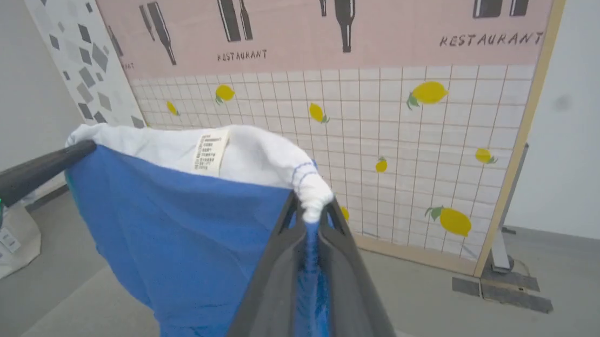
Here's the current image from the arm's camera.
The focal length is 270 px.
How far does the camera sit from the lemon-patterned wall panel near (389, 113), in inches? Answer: 25.5 in
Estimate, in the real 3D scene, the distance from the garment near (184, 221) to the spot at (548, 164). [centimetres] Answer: 91.3 cm
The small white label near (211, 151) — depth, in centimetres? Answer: 14.7 cm
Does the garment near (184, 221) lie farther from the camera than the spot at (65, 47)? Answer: nope
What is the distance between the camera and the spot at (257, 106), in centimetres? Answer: 81.3 cm
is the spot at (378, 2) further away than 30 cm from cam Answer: yep
